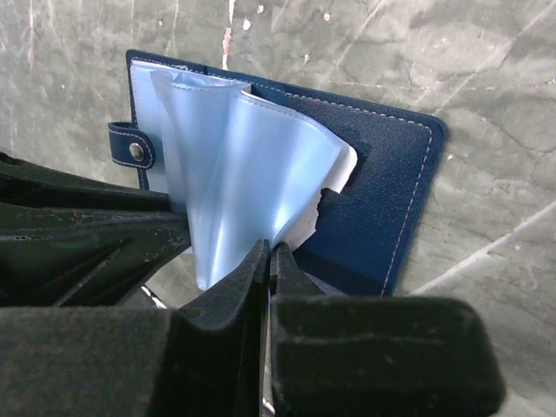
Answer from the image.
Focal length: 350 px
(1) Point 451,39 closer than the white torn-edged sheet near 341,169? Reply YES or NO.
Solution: YES.
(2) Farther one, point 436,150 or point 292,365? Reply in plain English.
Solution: Point 436,150, by depth.
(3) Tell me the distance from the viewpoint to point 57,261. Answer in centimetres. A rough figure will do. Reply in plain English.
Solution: Somewhere near 12 cm.
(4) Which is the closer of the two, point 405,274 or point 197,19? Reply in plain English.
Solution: I'd say point 405,274.
